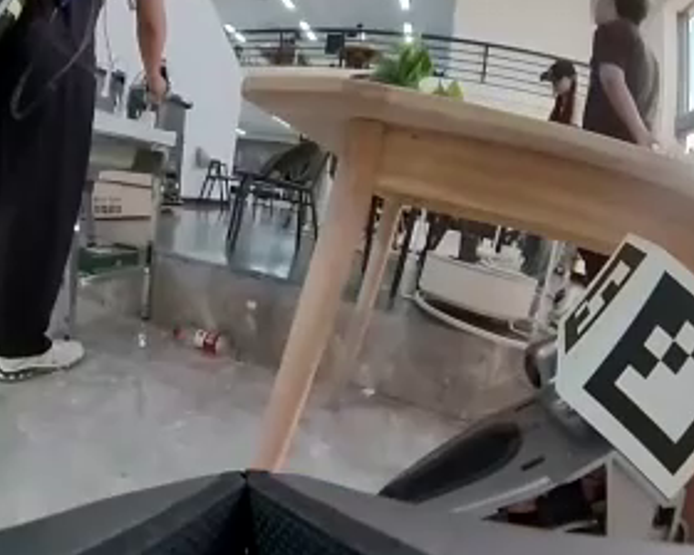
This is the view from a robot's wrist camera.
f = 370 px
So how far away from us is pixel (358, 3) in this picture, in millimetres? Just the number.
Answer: 6265
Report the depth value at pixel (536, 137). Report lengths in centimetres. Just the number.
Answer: 35.5
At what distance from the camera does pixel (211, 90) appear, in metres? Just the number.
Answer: 4.268
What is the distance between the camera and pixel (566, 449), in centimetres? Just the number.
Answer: 15.5
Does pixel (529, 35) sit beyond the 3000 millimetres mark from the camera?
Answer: yes
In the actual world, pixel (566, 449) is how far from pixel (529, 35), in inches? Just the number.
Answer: 306.9
